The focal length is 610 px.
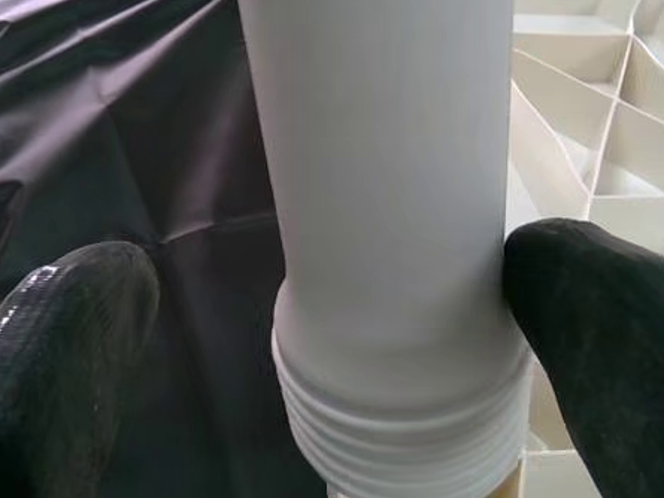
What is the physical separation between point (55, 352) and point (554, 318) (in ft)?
0.209

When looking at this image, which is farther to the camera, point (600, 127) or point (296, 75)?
point (600, 127)

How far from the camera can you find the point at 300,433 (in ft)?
0.349

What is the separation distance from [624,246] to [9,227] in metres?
0.242

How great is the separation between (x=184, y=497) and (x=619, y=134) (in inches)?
10.78

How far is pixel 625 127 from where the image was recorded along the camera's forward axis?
12.61 inches

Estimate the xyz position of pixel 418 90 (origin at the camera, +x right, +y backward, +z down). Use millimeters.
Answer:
(11, -75, -20)

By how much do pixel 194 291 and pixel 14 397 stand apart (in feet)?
0.580

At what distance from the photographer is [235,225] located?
26.4 centimetres

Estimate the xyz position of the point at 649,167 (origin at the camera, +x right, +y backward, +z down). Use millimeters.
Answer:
(157, -312, -41)

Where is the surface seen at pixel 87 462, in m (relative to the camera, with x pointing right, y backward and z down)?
(-0.029, -0.071, 0.025)

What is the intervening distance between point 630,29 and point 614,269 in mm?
469

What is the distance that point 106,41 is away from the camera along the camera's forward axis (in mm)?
358

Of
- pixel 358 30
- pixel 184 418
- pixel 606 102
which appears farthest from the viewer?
pixel 606 102

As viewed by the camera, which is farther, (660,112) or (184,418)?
(660,112)

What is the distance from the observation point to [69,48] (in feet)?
1.133

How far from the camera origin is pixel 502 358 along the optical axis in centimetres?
9.9

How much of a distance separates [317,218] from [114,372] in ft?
0.115

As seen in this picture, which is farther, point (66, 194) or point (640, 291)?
point (66, 194)

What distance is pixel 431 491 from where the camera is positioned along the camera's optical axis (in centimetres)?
9.7

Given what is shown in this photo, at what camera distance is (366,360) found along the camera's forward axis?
94 millimetres

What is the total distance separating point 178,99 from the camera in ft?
1.081

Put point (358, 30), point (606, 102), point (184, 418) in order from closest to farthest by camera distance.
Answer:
point (358, 30)
point (184, 418)
point (606, 102)
